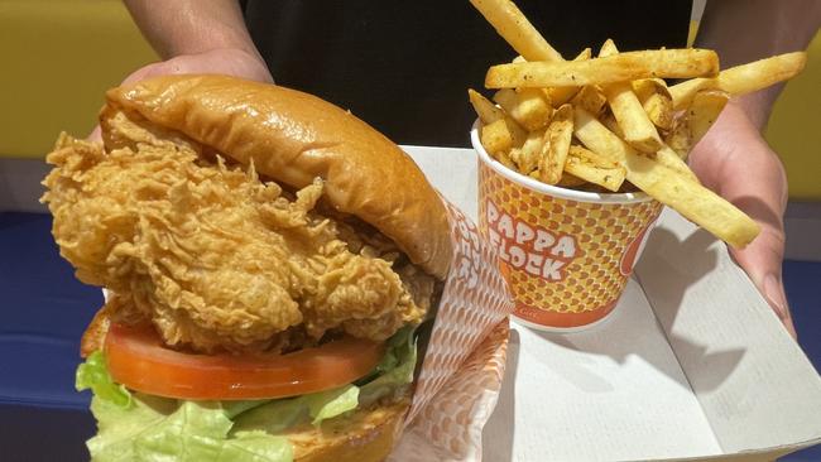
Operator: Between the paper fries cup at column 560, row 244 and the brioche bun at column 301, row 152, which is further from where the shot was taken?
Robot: paper fries cup
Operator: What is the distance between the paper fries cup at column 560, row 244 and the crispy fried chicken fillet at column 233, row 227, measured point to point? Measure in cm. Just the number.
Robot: 15.9
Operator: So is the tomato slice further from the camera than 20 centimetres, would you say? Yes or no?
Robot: yes
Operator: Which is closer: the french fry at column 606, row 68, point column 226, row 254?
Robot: point column 226, row 254
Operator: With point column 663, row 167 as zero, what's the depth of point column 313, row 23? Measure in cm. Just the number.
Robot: 15.9
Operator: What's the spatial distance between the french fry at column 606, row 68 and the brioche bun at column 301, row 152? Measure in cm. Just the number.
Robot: 12.5
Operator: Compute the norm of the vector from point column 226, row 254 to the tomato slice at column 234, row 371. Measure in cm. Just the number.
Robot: 3.9
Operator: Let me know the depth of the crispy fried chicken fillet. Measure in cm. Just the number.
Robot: 33.0
